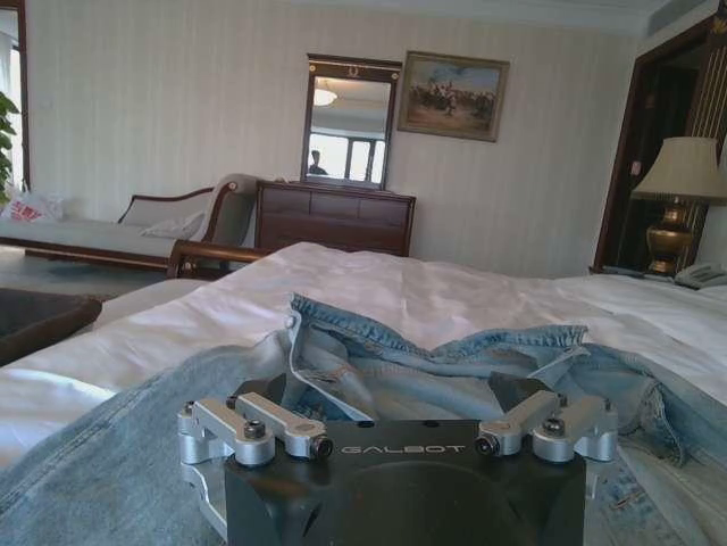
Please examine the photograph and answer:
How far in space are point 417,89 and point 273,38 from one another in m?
1.230

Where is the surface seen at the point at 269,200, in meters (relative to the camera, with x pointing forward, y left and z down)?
(3.310, 0.703, -0.570)

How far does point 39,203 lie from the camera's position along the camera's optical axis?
11.076 ft

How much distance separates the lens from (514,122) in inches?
142.09

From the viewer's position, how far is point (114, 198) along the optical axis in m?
3.867

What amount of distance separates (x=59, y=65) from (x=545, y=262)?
14.398 ft

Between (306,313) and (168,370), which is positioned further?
(306,313)

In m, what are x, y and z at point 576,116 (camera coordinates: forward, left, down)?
(3.576, -1.698, -1.296)

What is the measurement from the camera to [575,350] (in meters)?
0.563

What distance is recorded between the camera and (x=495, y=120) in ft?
11.820

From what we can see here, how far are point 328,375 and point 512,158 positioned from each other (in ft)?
11.745

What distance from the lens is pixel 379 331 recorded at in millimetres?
636

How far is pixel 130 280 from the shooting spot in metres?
3.477

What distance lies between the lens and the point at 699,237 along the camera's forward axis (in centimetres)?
251.1

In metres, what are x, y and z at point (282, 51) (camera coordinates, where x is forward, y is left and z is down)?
(3.596, 0.668, -1.823)

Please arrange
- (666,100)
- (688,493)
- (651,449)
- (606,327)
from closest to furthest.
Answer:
(688,493), (651,449), (606,327), (666,100)

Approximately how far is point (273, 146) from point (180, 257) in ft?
6.984

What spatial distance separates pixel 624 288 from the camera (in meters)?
1.378

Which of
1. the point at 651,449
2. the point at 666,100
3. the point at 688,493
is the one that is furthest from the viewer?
the point at 666,100

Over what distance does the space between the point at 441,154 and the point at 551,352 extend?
3279mm

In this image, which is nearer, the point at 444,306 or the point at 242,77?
the point at 444,306

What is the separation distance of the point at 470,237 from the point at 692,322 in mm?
2851
